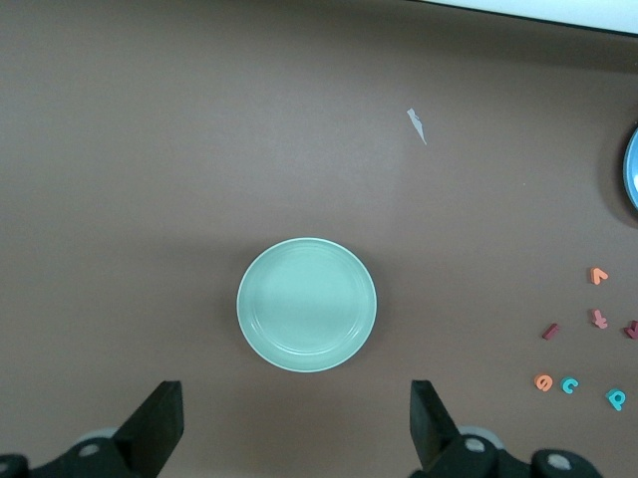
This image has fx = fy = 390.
my fingertips and the green plate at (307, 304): how far apart (millimeters)? Answer in JSON.
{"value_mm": 401}
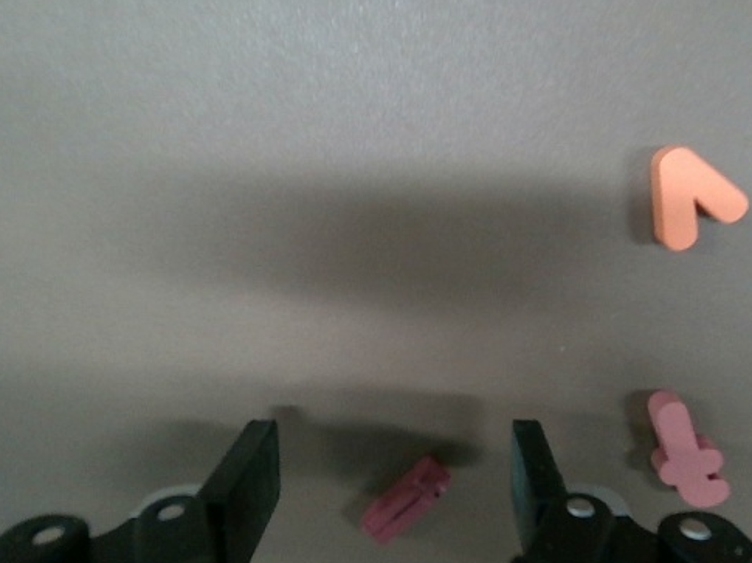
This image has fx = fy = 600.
my fingertips and the orange arrow-like letter: how far apart (millimeters)? Answer in JSON.
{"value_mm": 102}
